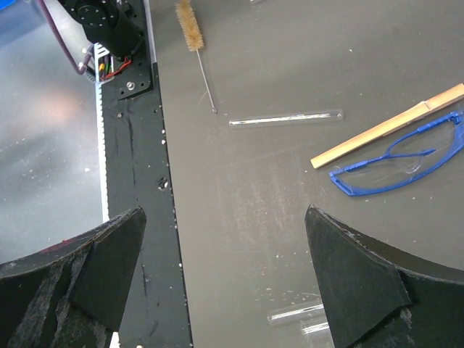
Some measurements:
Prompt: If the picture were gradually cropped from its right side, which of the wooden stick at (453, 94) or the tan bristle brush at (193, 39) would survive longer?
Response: The tan bristle brush

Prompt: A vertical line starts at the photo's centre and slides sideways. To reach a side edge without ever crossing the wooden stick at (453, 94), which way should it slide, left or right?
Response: Left

